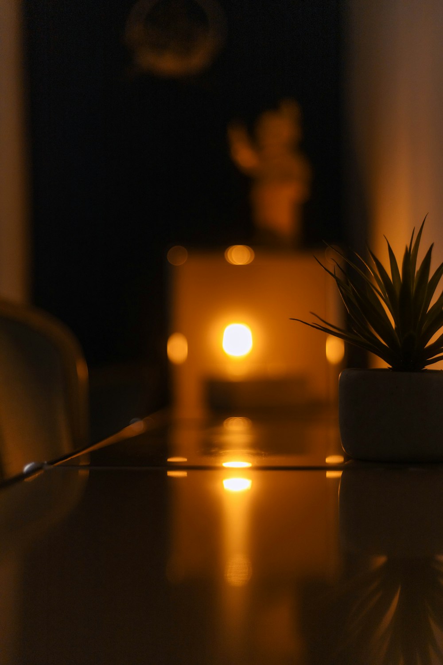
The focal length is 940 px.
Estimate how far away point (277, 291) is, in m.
1.065
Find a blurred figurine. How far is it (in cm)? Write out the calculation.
Position in the image: (274, 173)
Edges: (267, 111), (283, 246)
Size in pixels = sqrt((283 - 267)**2 + (246 - 111)**2) = 136 px
Physical size ~ 16.0 cm
Depth = focal length * physical size / size in pixels = 940 * 16.0 / 136 = 110.6 cm
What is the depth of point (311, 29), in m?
1.124
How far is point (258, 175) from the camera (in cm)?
111.2
